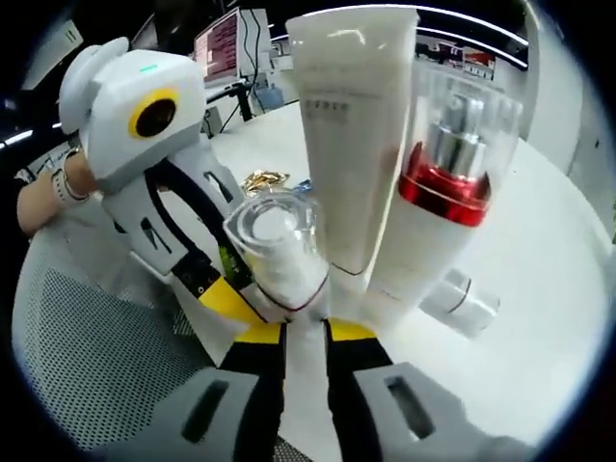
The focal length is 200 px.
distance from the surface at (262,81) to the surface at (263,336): 3.979 m
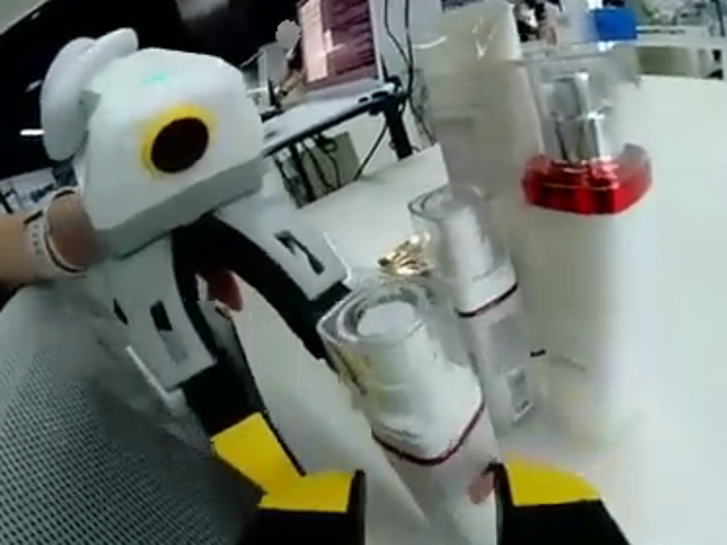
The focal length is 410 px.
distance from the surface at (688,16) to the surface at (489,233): 5.078 m
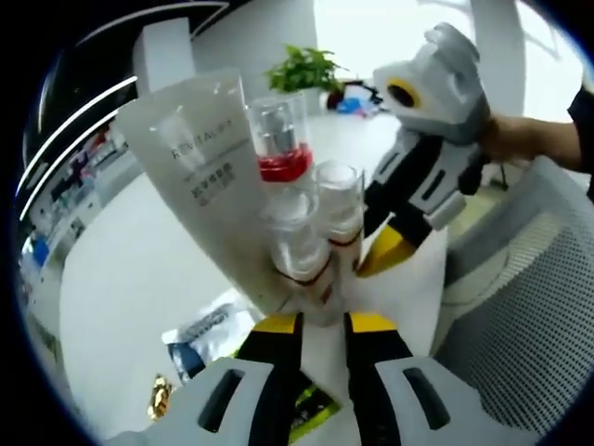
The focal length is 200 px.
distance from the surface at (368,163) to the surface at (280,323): 0.347 m
